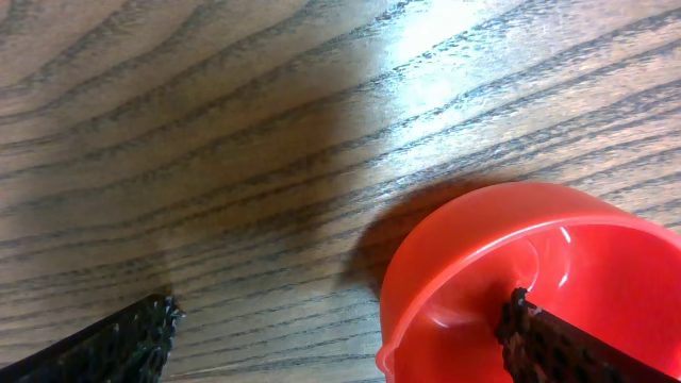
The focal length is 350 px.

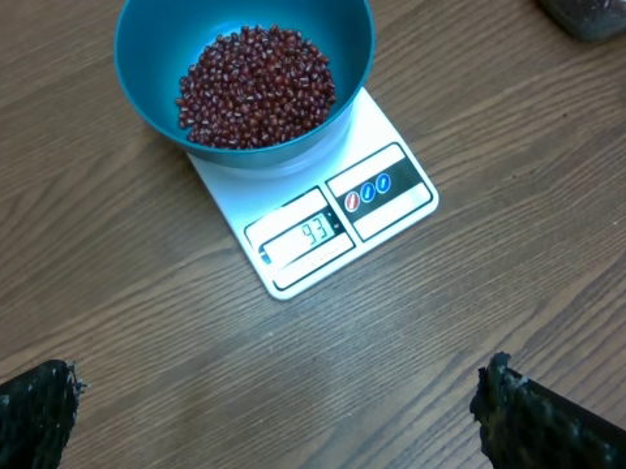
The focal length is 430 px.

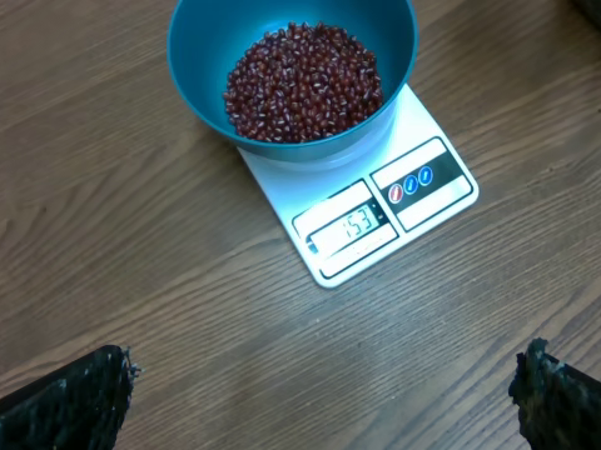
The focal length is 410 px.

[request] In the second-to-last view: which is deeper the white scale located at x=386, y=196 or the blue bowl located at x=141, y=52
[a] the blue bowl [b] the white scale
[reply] b
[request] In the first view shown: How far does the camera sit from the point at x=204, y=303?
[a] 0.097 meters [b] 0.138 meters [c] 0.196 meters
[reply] a
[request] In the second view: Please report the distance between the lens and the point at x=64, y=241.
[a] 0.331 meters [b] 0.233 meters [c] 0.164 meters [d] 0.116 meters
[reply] a
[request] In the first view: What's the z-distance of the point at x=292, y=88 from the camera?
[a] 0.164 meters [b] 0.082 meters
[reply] b
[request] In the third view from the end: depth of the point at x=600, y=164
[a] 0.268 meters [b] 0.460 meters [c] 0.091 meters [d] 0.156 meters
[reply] c
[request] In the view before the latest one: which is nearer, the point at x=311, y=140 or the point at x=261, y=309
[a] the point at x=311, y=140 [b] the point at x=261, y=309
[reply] a
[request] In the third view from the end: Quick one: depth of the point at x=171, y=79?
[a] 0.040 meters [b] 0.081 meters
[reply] b
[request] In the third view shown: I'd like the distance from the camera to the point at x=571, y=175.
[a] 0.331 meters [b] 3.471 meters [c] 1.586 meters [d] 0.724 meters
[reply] a
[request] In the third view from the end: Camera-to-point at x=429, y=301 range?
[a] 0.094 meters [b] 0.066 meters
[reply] a
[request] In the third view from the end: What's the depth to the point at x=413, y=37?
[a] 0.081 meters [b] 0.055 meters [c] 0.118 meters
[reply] a
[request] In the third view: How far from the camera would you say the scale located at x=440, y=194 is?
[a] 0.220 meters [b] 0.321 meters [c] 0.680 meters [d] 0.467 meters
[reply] b
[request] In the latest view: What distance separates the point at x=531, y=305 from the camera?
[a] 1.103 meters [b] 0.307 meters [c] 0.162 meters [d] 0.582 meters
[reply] b
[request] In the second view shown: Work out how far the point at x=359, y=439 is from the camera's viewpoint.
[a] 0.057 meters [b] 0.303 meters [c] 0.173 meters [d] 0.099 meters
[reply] b
